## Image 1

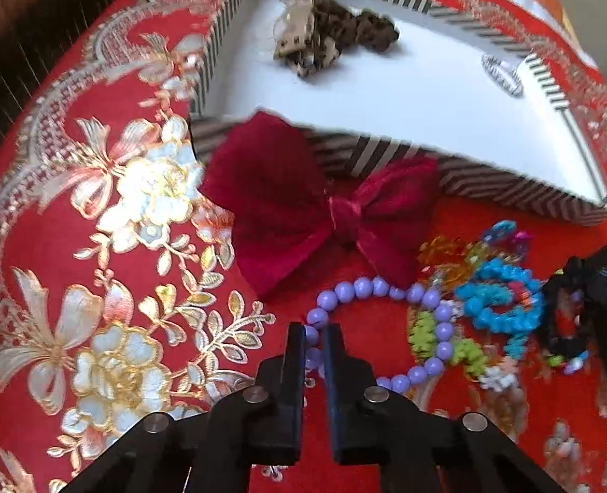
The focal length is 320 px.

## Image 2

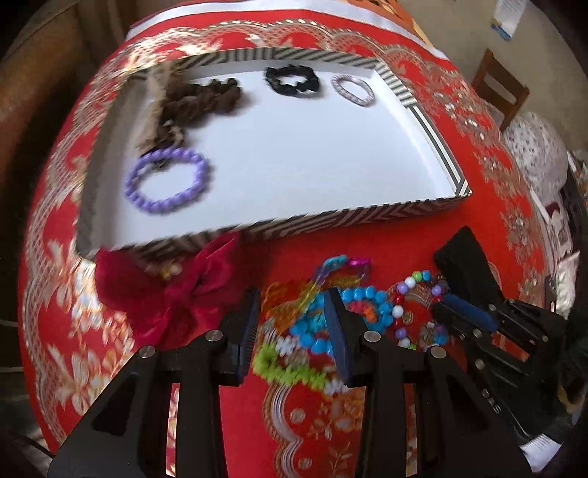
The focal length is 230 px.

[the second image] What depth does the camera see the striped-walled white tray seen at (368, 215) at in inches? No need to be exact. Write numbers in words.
six inches
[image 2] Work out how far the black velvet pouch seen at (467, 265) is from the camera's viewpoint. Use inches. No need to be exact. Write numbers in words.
six inches
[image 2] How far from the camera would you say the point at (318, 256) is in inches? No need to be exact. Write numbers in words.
six inches
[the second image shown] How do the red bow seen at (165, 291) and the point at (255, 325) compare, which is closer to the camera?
the point at (255, 325)
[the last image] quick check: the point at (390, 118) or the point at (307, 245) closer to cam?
the point at (307, 245)
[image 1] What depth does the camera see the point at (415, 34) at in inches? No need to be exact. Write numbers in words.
ten inches
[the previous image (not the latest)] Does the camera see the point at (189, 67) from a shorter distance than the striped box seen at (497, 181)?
no
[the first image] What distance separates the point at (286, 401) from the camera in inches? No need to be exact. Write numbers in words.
three inches
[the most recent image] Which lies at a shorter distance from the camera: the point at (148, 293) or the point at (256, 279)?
the point at (148, 293)
